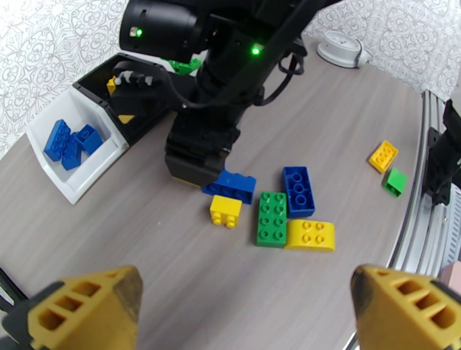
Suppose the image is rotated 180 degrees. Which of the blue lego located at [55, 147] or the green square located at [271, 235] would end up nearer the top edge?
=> The green square
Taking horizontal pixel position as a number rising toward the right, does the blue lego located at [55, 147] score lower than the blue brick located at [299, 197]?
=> Yes
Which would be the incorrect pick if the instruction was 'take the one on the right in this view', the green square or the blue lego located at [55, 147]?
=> The blue lego
